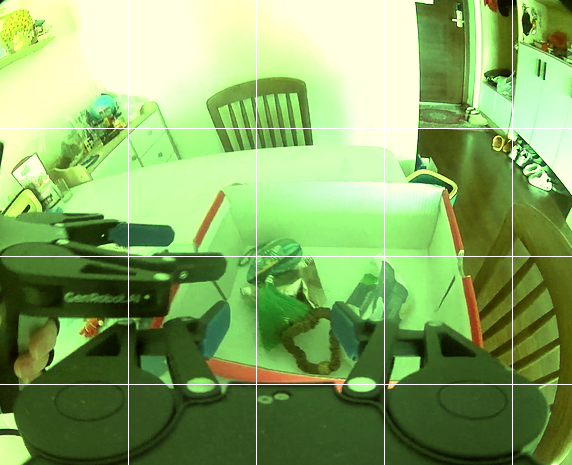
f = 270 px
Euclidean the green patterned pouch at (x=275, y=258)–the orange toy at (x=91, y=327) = 0.324 metres
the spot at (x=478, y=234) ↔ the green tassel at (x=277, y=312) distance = 1.443 metres
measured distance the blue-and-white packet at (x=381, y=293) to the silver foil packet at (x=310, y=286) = 0.079 metres
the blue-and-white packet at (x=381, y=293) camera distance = 0.245 metres
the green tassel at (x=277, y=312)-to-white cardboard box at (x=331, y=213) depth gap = 0.065 metres
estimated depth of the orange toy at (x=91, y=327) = 0.337 metres
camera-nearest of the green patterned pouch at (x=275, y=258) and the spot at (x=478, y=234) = the green patterned pouch at (x=275, y=258)
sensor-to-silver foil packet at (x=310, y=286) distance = 0.290 metres
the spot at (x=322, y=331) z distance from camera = 0.292 metres
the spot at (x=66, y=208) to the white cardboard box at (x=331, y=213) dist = 0.876 metres
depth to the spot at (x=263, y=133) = 1.236 metres
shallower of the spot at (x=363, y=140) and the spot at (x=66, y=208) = the spot at (x=66, y=208)
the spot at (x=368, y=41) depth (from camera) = 0.905 metres
